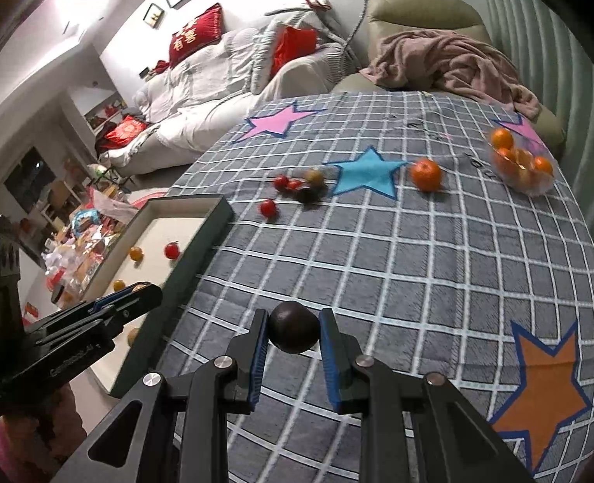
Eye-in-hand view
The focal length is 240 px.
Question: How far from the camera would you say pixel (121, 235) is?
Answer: 0.345m

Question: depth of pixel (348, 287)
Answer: 0.209m

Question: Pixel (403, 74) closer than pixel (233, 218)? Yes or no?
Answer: No

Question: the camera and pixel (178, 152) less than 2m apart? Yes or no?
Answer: Yes

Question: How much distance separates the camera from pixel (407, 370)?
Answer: 0.147m

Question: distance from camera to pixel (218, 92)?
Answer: 1.551m

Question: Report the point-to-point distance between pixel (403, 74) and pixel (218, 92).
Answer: 1.445m

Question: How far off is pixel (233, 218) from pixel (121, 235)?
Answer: 0.227m

